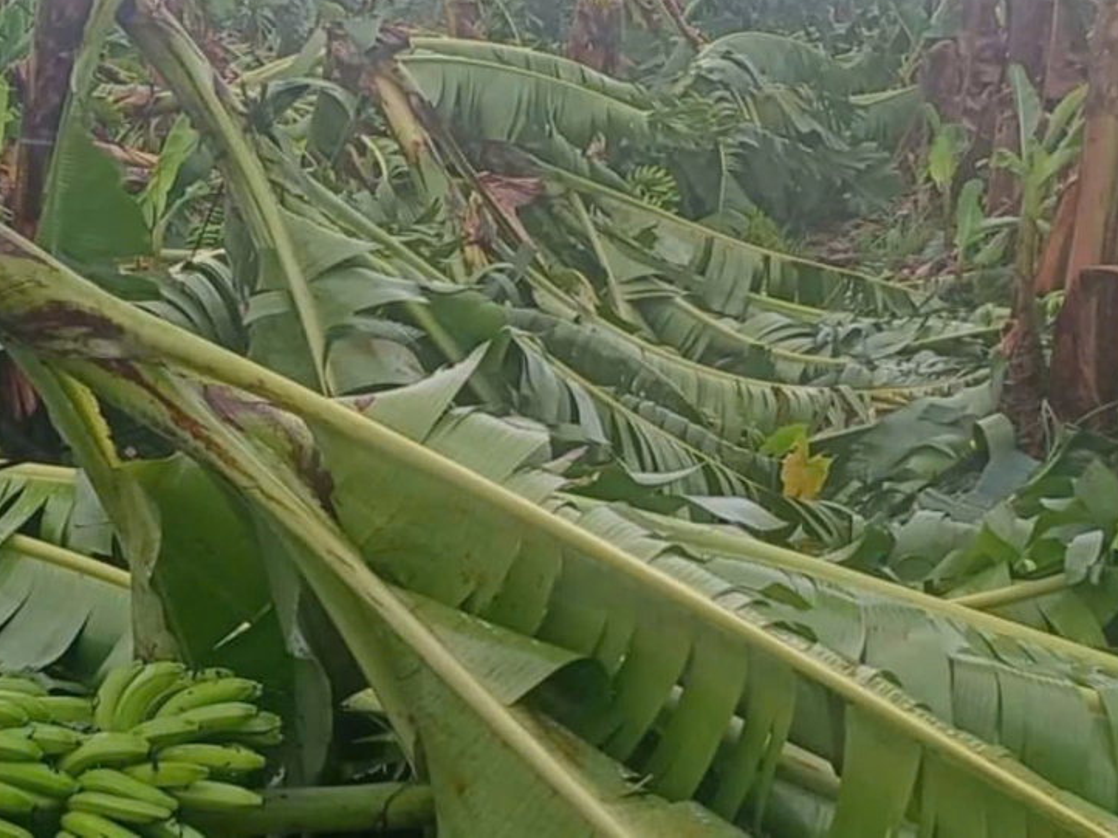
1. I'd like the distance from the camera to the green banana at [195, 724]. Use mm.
The green banana at [195, 724] sits about 2593 millimetres away.
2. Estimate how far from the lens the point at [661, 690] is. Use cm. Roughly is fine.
Roughly 268 centimetres.
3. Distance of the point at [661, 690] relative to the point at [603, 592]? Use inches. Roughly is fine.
Estimated: 6 inches.
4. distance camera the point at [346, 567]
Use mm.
I'd estimate 2744 millimetres.
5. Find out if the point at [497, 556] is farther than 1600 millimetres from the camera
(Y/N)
Y
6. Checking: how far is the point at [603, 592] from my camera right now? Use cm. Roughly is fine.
It's about 273 centimetres away.
